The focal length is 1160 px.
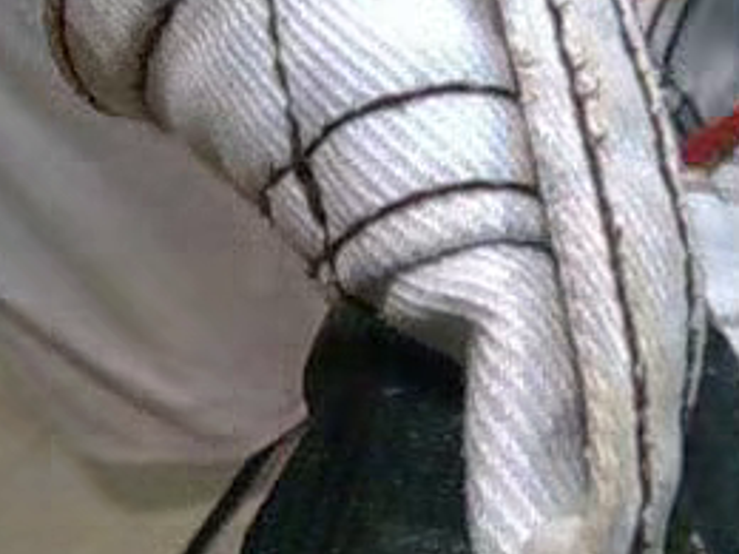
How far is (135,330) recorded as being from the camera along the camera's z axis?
0.868 metres

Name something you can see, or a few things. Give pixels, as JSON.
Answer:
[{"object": "white denim", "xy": [447, 177]}]

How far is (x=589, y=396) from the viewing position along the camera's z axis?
6.3 centimetres

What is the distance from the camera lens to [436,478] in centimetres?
6.3

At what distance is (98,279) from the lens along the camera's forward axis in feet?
2.737

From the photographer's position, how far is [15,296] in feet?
2.716

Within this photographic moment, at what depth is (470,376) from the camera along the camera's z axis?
65 millimetres
